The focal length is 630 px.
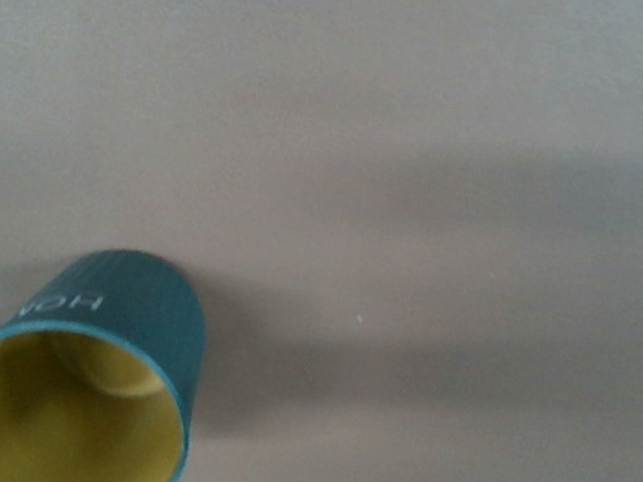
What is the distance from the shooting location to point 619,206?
28.9 centimetres

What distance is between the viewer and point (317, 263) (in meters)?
0.29

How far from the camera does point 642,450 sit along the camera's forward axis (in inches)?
12.72

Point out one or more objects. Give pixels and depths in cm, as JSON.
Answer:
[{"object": "cup", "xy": [72, 404], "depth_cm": 28.1}]

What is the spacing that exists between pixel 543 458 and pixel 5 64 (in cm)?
31.4

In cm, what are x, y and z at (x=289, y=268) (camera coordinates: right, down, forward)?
(-1.5, 1.3, 28.9)

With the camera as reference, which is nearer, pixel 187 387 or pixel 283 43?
pixel 187 387

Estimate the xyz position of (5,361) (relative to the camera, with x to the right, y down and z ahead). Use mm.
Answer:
(-129, 49, 247)

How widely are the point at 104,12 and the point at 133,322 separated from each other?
129 mm

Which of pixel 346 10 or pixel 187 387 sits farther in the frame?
pixel 346 10

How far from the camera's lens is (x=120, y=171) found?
274mm

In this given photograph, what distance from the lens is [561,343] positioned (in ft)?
1.00

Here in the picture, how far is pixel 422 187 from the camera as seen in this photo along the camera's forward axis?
0.28 meters

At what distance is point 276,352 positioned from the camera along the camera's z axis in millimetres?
300

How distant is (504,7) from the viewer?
0.26m

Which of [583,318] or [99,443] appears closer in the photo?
[99,443]

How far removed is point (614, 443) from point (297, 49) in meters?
0.25

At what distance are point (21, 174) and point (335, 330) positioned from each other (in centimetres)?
15.7
